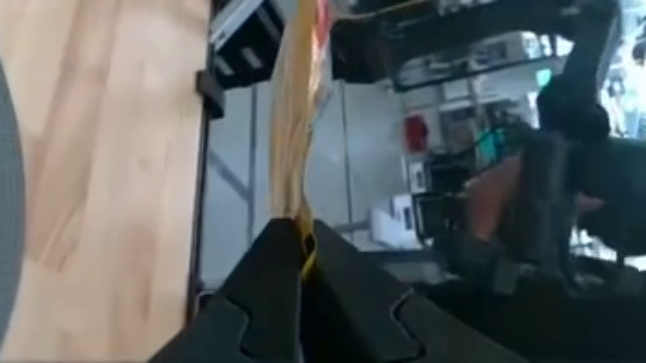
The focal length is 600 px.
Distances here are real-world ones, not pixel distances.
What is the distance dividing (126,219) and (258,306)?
1.337ft

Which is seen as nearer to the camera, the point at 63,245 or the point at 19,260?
the point at 19,260

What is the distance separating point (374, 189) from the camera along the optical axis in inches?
162.86

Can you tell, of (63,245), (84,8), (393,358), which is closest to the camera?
(393,358)

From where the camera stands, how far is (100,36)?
18.00 inches

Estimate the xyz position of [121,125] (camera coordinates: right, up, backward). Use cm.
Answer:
(-16.3, 4.5, -46.6)

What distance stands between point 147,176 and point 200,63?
0.188m

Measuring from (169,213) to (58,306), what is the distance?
0.162 meters

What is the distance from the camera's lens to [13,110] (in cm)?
35.1

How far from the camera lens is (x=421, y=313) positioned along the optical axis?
72mm

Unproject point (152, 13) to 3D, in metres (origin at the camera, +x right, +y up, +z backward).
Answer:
(-0.161, 0.159, -0.544)

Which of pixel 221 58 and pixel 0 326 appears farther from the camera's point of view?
pixel 221 58

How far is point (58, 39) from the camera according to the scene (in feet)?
1.329

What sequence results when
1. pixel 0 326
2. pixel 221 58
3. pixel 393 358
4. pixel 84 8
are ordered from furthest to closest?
pixel 221 58
pixel 84 8
pixel 0 326
pixel 393 358

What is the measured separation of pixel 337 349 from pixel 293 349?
0.046ft

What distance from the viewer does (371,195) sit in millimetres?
4112

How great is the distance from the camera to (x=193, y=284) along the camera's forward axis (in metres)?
0.534

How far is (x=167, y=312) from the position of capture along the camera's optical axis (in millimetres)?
487

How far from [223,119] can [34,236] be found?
0.338 metres

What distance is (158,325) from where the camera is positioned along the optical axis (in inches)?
18.58

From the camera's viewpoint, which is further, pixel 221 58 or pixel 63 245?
pixel 221 58

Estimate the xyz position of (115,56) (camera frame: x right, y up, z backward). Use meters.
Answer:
(-0.171, 0.103, -0.473)

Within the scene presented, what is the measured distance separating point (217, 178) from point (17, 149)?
0.900 feet
